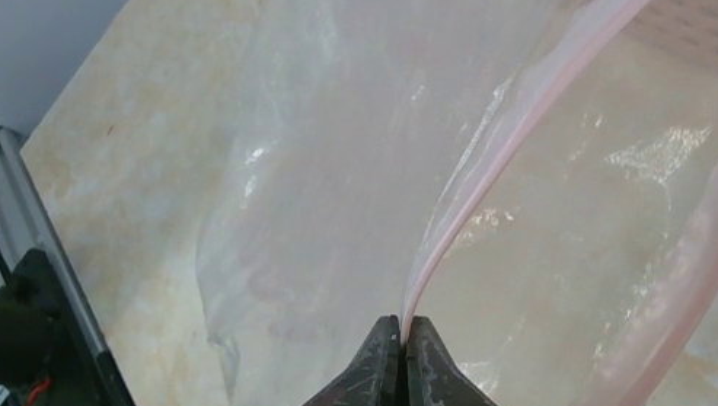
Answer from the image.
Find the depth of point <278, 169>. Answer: It's roughly 433 millimetres from the lens.
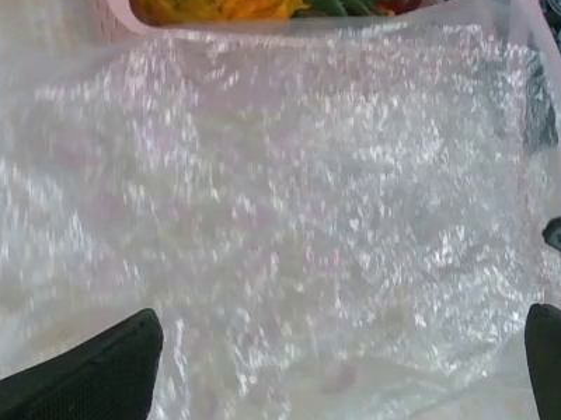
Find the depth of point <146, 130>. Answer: It's roughly 365 millimetres from the lens.
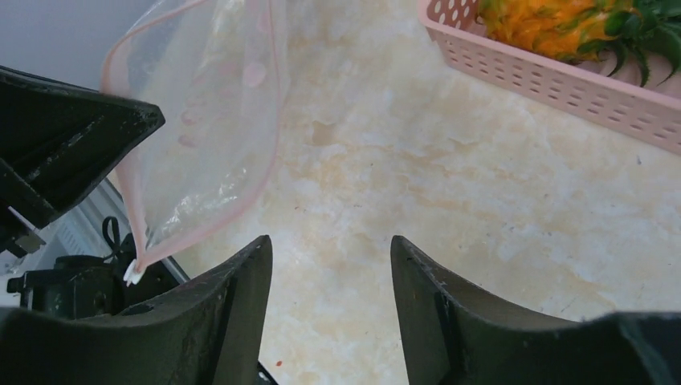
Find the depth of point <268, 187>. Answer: It's roughly 406 millimetres from the lens.
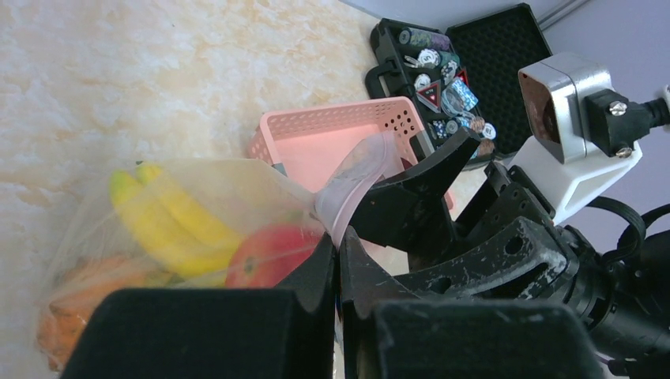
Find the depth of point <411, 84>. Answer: It's roughly 652 millimetres from the lens.
